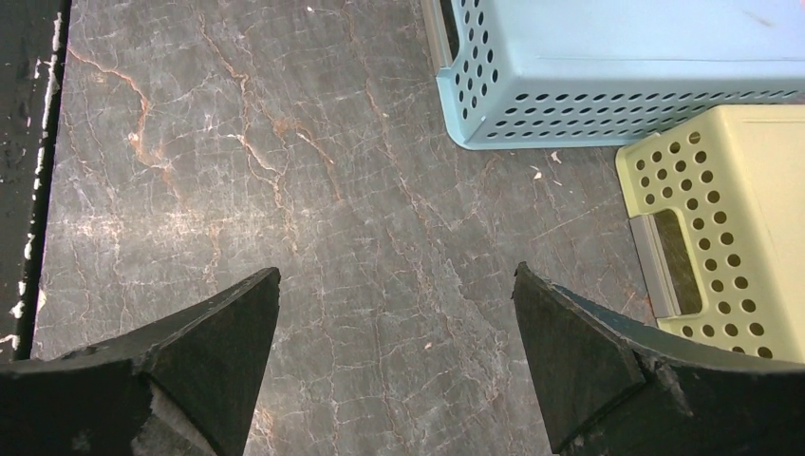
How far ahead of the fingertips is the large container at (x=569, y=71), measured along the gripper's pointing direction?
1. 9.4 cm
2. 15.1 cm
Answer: 2
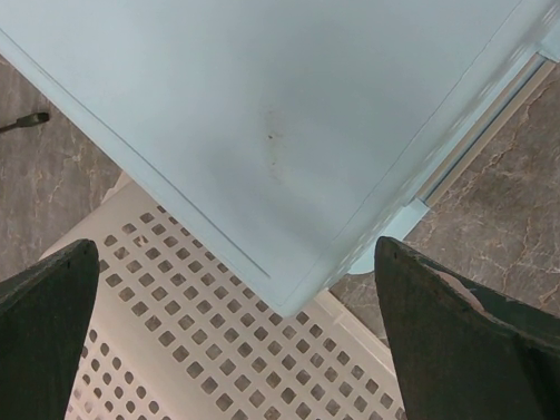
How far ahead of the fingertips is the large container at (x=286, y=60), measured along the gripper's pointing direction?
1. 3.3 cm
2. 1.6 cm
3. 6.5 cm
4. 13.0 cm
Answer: 3
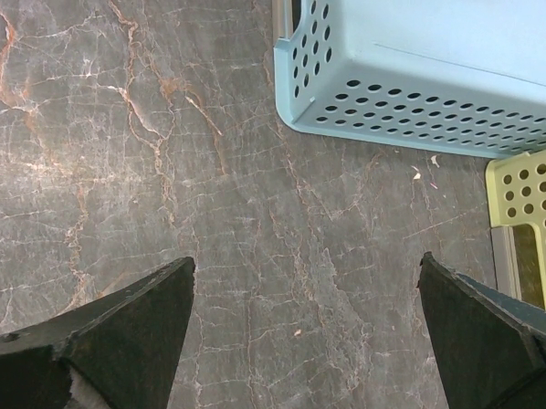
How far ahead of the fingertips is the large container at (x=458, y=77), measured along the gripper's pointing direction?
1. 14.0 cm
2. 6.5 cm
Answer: 1
